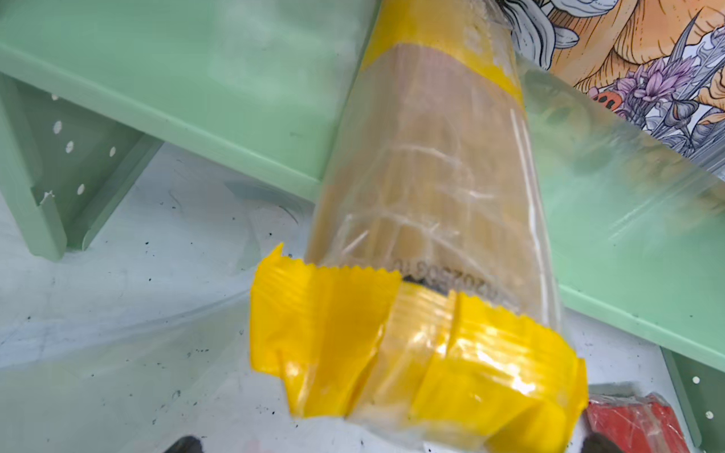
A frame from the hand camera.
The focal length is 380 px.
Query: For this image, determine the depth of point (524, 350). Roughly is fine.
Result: 7cm
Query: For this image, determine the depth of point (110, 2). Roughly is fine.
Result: 14cm
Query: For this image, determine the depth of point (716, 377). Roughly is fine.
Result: 32cm
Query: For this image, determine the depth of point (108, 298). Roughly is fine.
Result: 21cm
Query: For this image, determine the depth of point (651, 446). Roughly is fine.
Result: 25cm
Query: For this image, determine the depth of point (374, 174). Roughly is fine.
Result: 10cm
